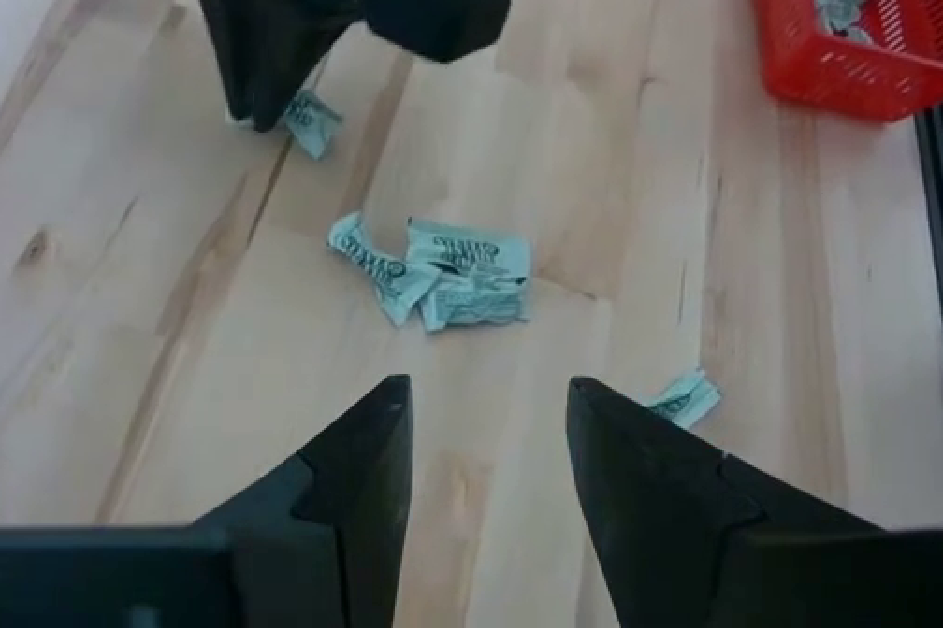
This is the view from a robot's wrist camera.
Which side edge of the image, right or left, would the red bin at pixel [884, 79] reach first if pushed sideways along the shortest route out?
right
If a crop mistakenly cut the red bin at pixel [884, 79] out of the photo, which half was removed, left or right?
right
